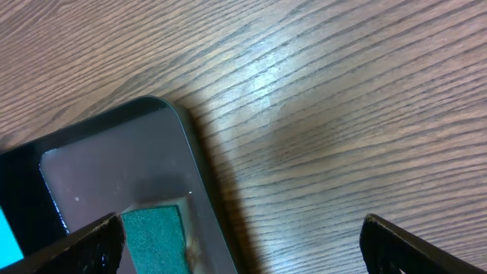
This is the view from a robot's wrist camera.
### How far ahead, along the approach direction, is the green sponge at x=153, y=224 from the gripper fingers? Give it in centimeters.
8.4

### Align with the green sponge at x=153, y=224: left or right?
left

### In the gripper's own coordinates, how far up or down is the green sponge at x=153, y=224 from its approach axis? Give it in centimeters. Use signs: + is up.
-8.2

